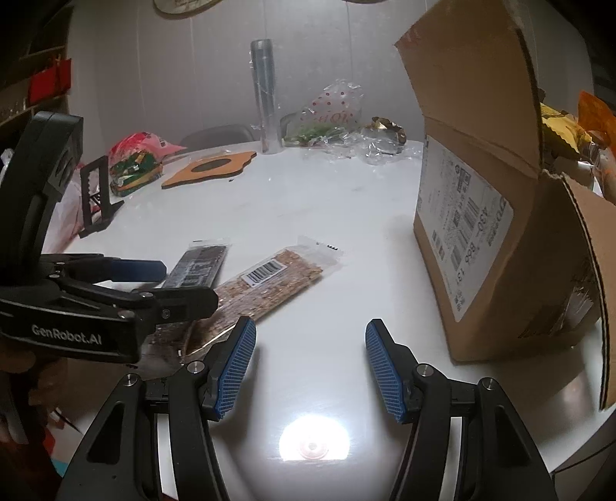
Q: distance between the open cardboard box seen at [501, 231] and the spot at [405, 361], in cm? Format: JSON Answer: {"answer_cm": 6.6}
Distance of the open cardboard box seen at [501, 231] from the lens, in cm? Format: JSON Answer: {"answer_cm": 7.3}
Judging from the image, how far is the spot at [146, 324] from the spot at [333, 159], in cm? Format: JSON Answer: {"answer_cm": 45.1}
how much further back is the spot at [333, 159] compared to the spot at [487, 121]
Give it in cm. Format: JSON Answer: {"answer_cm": 38.3}
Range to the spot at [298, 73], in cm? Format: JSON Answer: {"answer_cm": 86.0}
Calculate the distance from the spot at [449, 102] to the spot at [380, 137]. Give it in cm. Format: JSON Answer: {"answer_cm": 42.0}
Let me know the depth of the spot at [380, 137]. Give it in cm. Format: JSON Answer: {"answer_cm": 45.7}
